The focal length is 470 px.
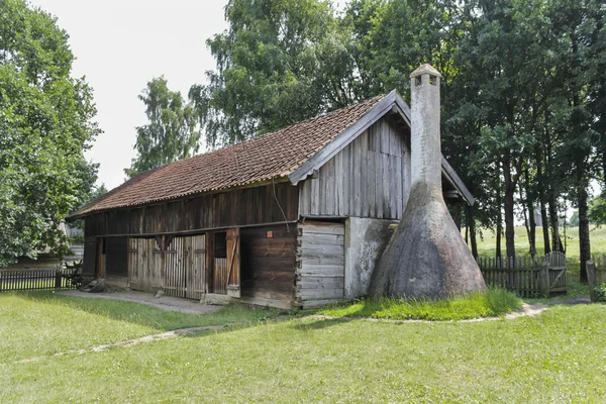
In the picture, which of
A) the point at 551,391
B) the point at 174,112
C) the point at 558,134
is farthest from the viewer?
the point at 174,112

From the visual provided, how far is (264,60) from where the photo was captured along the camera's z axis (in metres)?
30.6

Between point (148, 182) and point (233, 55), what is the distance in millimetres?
12828

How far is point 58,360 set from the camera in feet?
26.1

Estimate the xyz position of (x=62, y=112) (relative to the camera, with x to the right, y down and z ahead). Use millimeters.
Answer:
(-13687, -5079, 26672)

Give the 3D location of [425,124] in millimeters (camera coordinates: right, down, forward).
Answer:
(3427, -2158, 13109)

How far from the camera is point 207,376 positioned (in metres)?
6.68

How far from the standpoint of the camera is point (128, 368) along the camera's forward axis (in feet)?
23.7

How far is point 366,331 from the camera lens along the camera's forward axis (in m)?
9.27

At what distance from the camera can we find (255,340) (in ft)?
29.3

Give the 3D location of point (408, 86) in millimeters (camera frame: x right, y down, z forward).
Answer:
(4746, -5201, 21109)

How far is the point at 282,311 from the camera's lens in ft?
41.3

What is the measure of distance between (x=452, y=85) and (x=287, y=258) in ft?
46.8

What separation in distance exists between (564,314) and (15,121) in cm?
2157

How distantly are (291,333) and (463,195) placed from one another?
372 inches

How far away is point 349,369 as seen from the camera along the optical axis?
681cm

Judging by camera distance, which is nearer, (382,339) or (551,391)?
(551,391)

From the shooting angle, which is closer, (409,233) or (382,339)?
(382,339)

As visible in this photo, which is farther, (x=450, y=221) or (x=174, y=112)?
(x=174, y=112)

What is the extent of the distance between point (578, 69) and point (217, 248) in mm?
15317

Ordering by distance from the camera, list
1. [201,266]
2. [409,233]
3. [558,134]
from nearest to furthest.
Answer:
[409,233] → [201,266] → [558,134]

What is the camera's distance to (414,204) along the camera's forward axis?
12.5 meters

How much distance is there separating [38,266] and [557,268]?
34.1 meters
